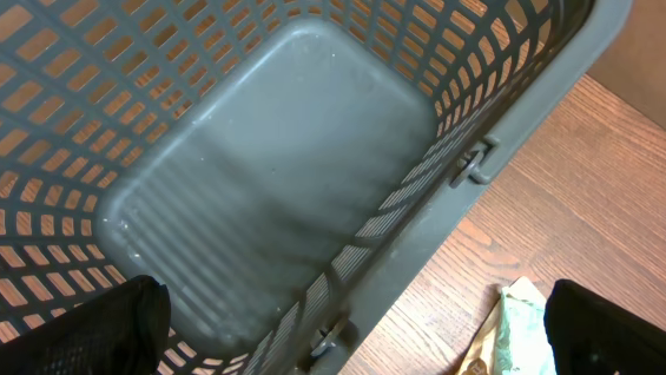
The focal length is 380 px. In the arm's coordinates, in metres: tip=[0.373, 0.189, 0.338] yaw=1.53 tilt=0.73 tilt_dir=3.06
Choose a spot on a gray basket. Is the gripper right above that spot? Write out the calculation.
Gray basket: pixel (236, 102)
Spot straight below the gripper: (340, 289)
Gap right in the image ≈ -0.121 m
Gap up in the image ≈ 0.196 m
Image right, in the arm's axes = (cos(yaw), sin(yaw)) = (cos(1.53), sin(1.53)) = (0.041, 0.999)
Image up, in the arm's axes = (-sin(yaw), cos(yaw)) = (-0.999, 0.041)
Move = gap right * image right + gap up * image up = -0.121 * (0.041, 0.999) + 0.196 * (-0.999, 0.041) = (-0.201, -0.113) m
New position = tip + move = (0.373, 0.189) + (-0.201, -0.113) = (0.172, 0.076) m
Length of the move = sqrt((-0.201)^2 + (-0.113)^2) = 0.231 m
Lined up (within 0.02 m)? 0.231 >= 0.02, so no
